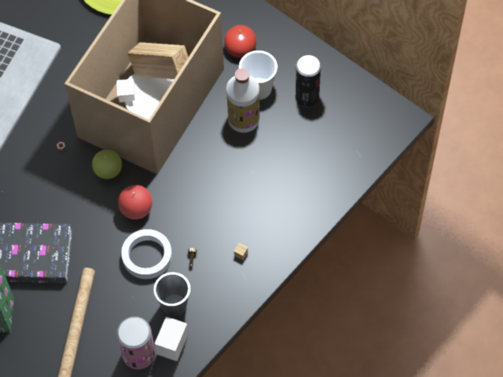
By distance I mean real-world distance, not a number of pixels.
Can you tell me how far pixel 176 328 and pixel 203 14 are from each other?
0.674m

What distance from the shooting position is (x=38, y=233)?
294.3cm

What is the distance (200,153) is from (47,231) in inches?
14.63

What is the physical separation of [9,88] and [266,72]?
0.569 metres

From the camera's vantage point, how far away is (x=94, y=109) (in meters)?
2.920

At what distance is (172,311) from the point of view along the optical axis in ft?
9.337

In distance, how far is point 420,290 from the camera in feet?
11.673

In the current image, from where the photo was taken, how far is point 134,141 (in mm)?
2955

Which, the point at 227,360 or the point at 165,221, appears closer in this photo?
the point at 165,221

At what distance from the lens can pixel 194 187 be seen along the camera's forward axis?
9.911 ft

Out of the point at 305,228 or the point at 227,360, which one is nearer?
the point at 305,228

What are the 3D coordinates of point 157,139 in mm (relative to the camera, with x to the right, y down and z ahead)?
(-195, -102, 2934)

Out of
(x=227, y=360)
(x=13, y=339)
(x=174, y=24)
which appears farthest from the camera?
(x=227, y=360)

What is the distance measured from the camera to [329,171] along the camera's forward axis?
303.4cm

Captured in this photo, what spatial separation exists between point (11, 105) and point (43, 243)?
0.357 metres

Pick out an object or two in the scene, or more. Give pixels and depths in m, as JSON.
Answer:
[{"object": "bottle", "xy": [243, 101], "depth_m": 2.970}]

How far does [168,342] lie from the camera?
2795 mm

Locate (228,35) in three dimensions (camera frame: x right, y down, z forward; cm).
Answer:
(-5.1, -33.8, 313.2)
